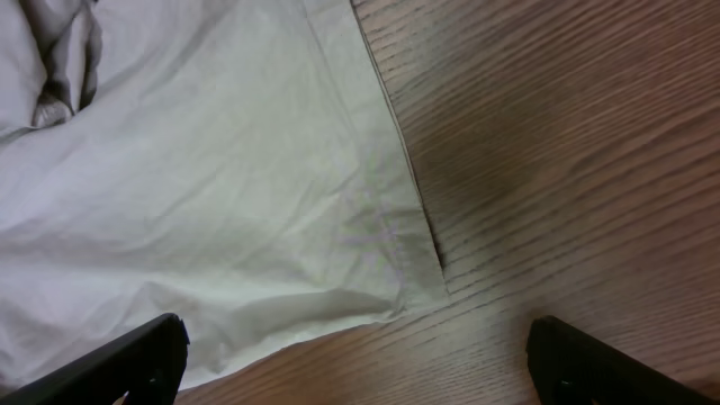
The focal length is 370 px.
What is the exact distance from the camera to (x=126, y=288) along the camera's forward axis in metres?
0.313

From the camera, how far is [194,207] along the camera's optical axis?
28.1 cm

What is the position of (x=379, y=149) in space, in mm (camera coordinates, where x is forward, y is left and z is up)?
(242, -15, 34)

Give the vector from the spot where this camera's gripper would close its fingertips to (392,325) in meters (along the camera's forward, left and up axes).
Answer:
(0.188, -0.028, -0.062)

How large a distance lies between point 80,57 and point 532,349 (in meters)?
0.325

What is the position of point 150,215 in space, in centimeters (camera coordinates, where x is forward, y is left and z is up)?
(29.1, 16.6, -1.2)

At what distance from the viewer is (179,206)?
0.930 ft

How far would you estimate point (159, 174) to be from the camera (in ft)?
0.912

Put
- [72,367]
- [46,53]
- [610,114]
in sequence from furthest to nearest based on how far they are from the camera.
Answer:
[46,53] > [610,114] > [72,367]

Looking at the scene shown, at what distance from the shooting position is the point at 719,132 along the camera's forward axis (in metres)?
0.206

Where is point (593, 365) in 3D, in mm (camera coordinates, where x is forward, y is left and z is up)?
(70, -46, -32)

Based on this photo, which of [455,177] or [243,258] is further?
[243,258]

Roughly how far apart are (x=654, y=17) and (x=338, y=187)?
20.4cm

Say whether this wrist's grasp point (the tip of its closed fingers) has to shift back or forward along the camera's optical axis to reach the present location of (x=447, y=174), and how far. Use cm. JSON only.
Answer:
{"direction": "forward", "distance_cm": 14.6}

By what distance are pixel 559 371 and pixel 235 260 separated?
245 millimetres

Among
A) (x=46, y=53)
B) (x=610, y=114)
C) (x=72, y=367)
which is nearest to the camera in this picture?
(x=72, y=367)

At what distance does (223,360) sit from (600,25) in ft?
1.075

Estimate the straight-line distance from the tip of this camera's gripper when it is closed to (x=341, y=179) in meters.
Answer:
0.166

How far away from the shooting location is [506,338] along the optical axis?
10.57 inches

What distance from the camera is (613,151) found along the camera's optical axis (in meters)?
0.219

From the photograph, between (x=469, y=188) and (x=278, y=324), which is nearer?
(x=469, y=188)

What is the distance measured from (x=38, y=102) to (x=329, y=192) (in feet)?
0.703

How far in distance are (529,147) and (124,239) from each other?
31.8cm

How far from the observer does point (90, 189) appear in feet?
0.962

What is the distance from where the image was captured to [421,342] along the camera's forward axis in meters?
0.283

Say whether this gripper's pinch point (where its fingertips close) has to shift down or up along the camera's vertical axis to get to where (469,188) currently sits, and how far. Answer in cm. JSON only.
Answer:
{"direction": "up", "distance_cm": 4.3}
